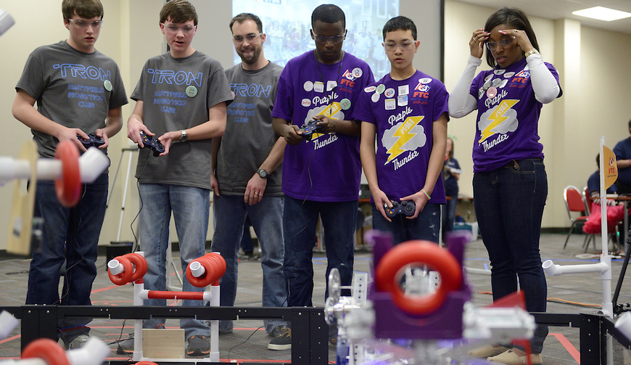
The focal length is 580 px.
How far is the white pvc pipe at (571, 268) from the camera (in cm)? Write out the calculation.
Endpoints: (542, 267), (609, 267)
Actual size ≈ 22.7 cm
Size in pixels = 609 - 542 = 67 px
Distance from the camera = focal length · actual size / size in pixels = 580 · 22.7 / 67 = 196.5 cm
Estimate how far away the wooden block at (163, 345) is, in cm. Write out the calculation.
Endpoints: (142, 343), (184, 343)
Actual size ≈ 13.9 cm
Size in pixels = 184 - 142 = 42 px
Distance from the camera = focal length · actual size / size in pixels = 580 · 13.9 / 42 = 192.0 cm
